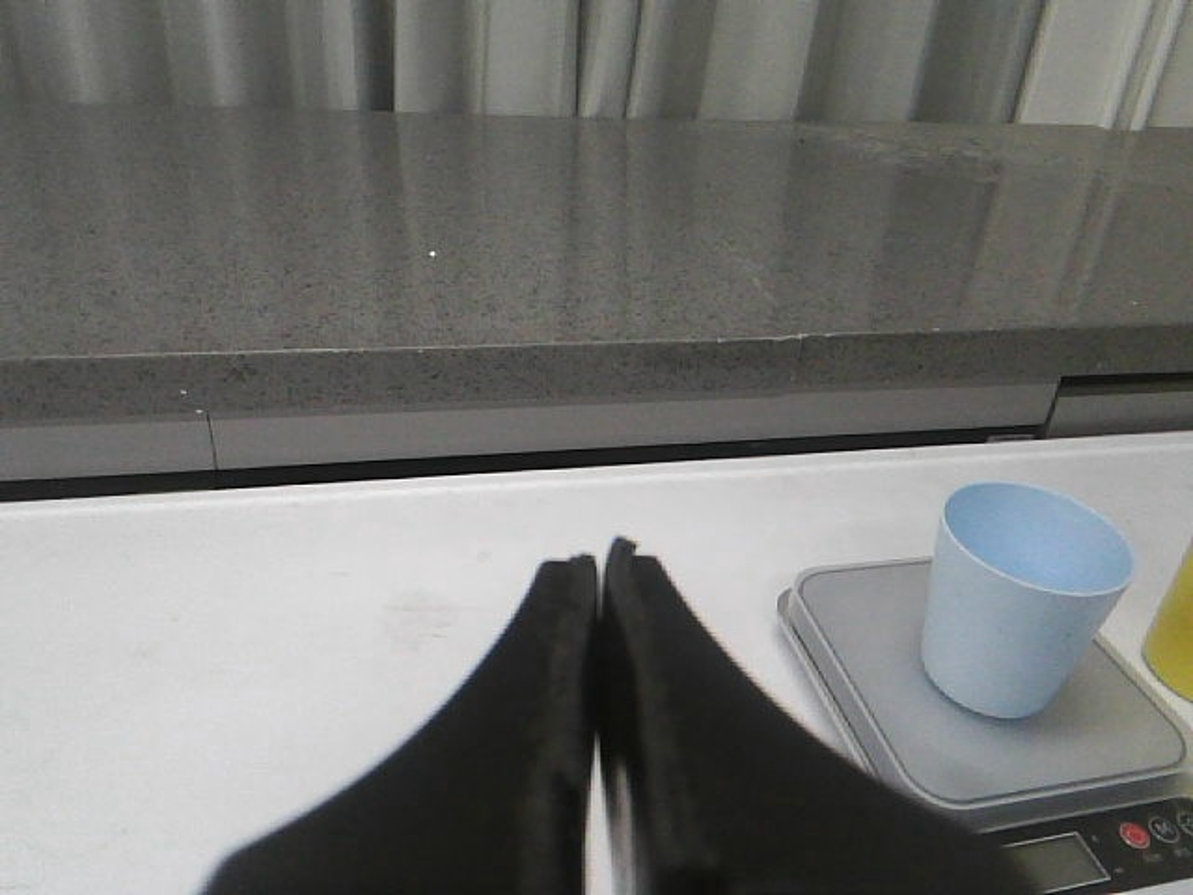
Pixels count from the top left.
Whats the length of the cup located at (1050, 601)
Round it. Use a full sentence. The actual length of the cup located at (1050, 601) is close to 4 inches.
How far off is the scale located at (1078, 787) from the cup located at (1050, 601)? Round it. Use a full sentence. The segment joining the cup located at (1050, 601) and the scale located at (1078, 787) has a length of 3 inches.
